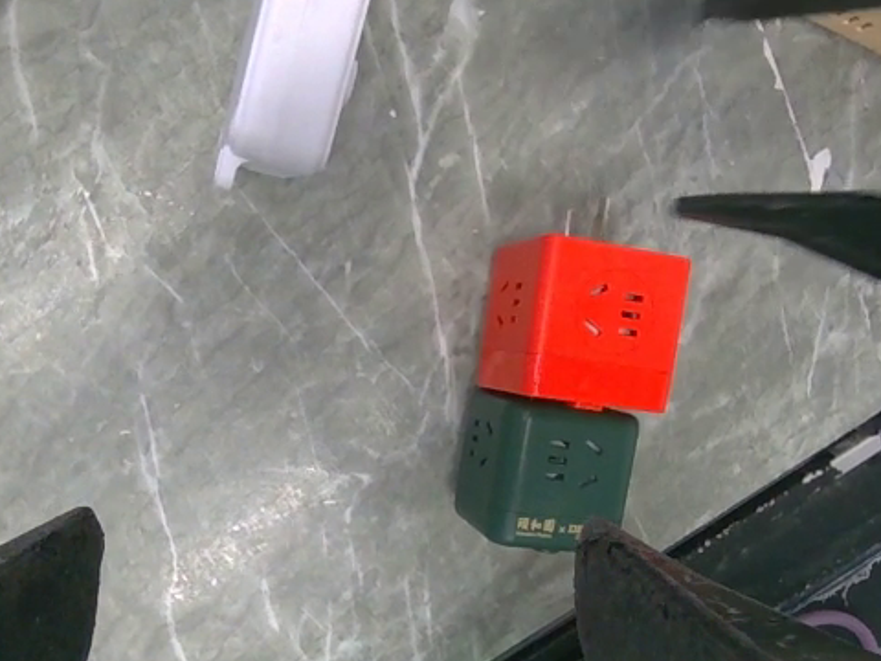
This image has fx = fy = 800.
Input: Turn the image upside down: which of the red adapter or the dark green cube plug would now appear higher?
Output: the dark green cube plug
Input: As the camera sees it, are both 'the gripper isn't left of the dark green cube plug' and 'the dark green cube plug isn't right of the gripper' true?
Output: no
